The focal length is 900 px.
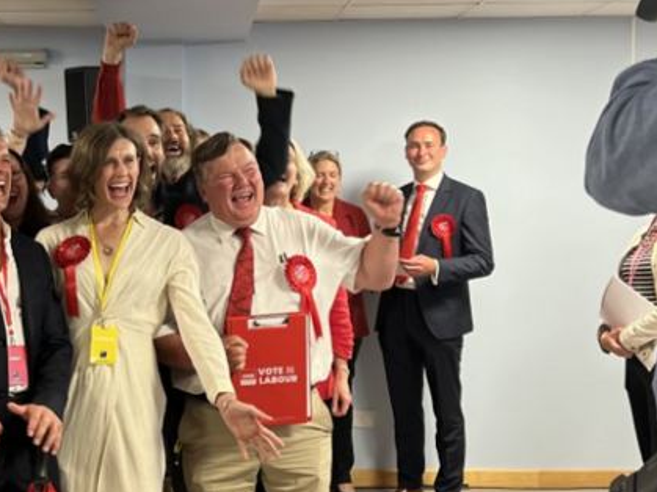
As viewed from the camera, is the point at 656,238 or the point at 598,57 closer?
the point at 656,238

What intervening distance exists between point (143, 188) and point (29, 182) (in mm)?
483

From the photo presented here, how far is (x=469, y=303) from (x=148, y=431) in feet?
9.96

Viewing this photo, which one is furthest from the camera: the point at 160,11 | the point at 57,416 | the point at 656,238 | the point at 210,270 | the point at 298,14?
the point at 298,14

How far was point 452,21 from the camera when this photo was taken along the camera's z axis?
5860mm

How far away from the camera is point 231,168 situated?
2723 mm

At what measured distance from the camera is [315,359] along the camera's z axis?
2.82m

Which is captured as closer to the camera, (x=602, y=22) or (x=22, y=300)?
(x=22, y=300)

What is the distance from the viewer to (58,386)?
2.30 metres

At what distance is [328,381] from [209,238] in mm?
622

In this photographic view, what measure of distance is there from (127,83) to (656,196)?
4.78 meters

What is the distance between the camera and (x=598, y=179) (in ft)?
3.94

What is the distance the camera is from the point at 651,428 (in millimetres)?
3462

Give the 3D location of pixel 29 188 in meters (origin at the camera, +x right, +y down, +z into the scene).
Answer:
(-1.02, -0.20, 2.96)

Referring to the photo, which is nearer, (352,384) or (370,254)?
(370,254)

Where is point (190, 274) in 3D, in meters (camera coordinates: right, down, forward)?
(-0.40, 0.09, 2.61)

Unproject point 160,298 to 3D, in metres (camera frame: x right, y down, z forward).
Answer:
(-0.48, 0.15, 2.57)

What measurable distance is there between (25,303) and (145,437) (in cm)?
51

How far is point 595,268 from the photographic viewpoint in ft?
19.7

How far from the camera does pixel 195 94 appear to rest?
18.8ft

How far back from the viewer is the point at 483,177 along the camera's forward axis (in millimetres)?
5894

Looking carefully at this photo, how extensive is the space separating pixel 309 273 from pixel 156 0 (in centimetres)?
212

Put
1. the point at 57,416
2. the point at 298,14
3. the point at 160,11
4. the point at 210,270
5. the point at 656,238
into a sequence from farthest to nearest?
1. the point at 298,14
2. the point at 160,11
3. the point at 656,238
4. the point at 210,270
5. the point at 57,416
